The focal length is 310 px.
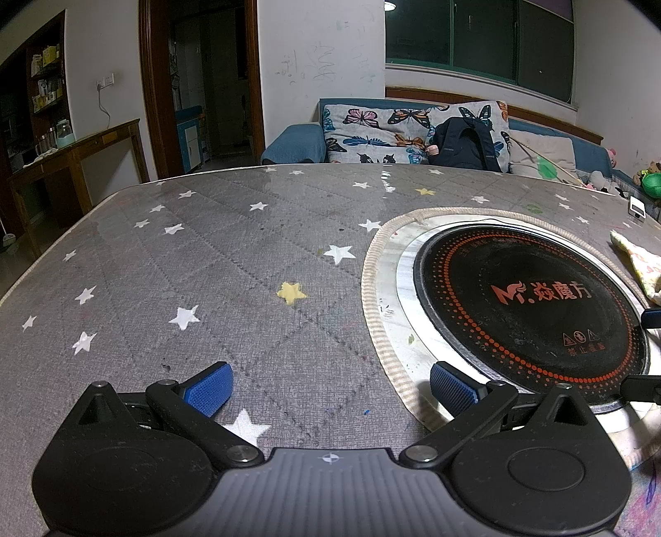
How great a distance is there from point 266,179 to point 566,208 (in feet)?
1.402

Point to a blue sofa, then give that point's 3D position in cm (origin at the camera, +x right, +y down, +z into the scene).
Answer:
(298, 142), at (-13.4, -58.4, 110.3)

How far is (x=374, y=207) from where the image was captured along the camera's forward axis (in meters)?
0.300

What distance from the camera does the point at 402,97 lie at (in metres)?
1.560

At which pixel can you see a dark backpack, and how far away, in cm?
[467,142], 119.6 cm

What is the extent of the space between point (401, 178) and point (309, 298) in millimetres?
268

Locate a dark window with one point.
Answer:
[479, 37]

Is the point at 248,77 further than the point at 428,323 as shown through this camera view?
Yes

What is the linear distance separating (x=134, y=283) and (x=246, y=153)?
3.310 meters

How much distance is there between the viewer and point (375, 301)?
188mm

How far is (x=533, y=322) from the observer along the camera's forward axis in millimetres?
172

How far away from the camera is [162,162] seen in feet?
5.753

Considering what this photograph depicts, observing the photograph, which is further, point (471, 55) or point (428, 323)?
point (471, 55)

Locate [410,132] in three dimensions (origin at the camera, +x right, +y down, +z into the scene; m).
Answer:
(0.410, -0.828, 1.415)

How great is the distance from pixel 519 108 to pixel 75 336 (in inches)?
92.59

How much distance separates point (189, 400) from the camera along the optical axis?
9.5cm

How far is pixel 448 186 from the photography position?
1.190ft

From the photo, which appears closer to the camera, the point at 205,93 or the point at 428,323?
the point at 428,323

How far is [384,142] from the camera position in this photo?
4.662ft

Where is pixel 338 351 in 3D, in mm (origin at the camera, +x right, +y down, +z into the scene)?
(3, 30, 155)
